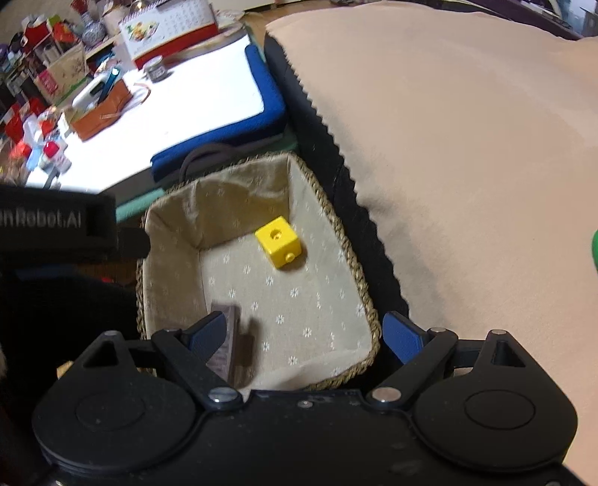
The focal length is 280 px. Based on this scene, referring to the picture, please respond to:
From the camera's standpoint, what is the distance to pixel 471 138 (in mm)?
185

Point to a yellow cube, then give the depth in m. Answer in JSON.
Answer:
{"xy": [279, 241], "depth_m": 0.288}

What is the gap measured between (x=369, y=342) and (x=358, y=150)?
157 mm

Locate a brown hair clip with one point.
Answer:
[224,346]

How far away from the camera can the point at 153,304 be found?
0.22m

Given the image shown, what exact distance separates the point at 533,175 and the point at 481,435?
0.666 ft

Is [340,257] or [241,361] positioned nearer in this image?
[340,257]

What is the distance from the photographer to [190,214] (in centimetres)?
29.4

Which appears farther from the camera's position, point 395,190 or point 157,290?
point 157,290

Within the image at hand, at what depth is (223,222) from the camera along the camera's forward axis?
1.044 feet

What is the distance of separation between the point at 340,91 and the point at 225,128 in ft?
0.59

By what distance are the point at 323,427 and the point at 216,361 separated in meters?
0.22

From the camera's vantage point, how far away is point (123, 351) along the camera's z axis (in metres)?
0.07

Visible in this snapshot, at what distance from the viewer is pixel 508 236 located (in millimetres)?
144

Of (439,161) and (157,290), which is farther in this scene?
(157,290)

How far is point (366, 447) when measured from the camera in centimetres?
4.1

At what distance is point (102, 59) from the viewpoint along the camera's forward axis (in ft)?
5.18

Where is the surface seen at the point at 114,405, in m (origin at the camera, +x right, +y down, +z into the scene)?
(-0.042, 0.035, 0.043)

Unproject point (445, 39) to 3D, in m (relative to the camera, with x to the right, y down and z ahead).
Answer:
(0.216, -0.321, 0.304)
